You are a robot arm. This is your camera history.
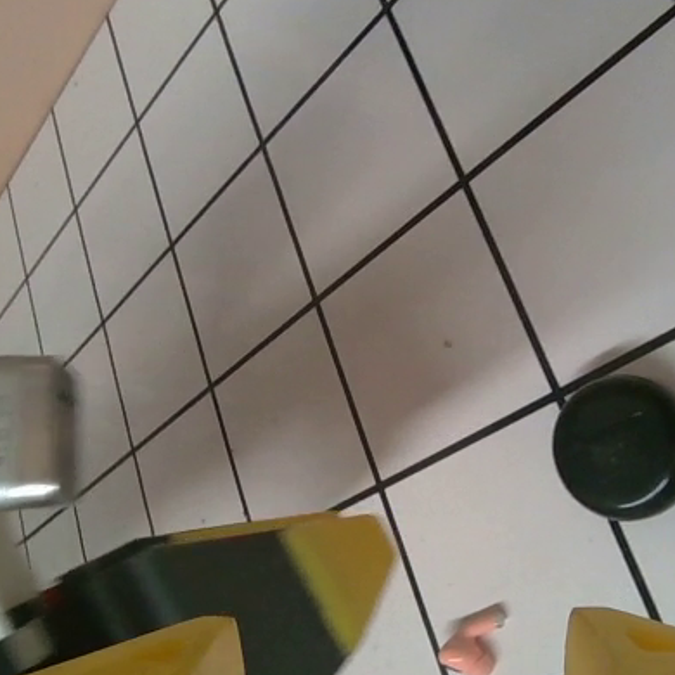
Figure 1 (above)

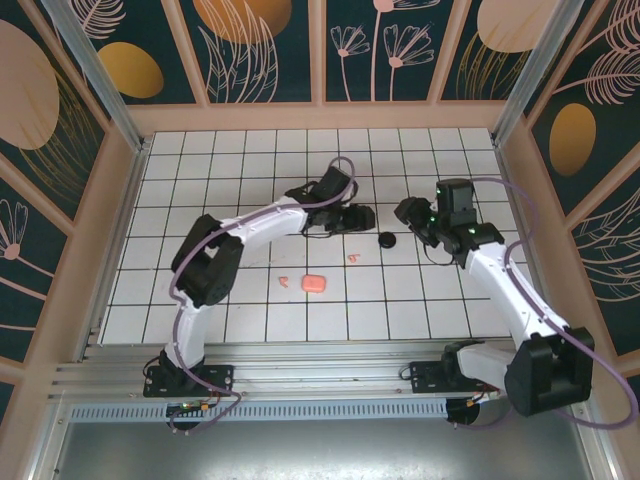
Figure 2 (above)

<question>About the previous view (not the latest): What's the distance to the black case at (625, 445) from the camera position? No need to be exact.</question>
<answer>22 cm</answer>
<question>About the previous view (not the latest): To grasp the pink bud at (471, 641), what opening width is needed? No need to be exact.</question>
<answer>2 cm</answer>
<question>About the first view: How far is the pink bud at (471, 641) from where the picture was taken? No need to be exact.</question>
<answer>28 cm</answer>
